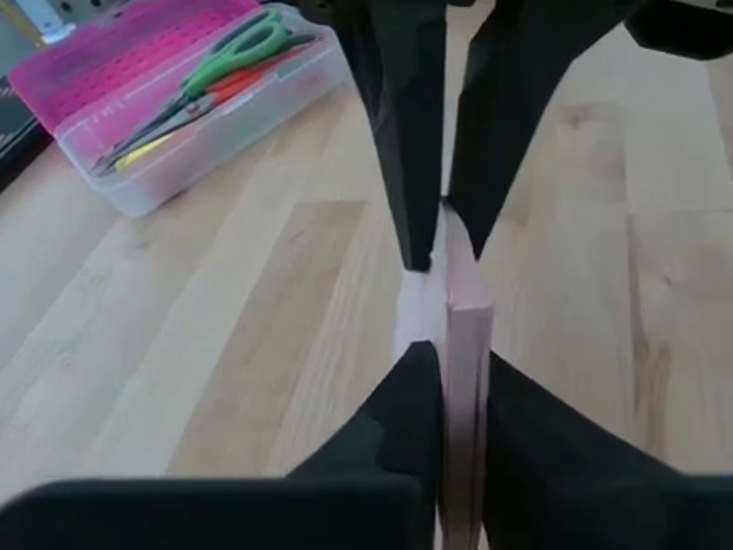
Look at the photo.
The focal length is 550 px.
What's the z-distance of point column 279, row 227 from the camera? In inches, please.
12.9

What's the z-distance of point column 634, row 59 from the camera? In inches, please.
13.0

What's the z-distance of point column 505, row 88 from the camera? In inches, please.
4.4

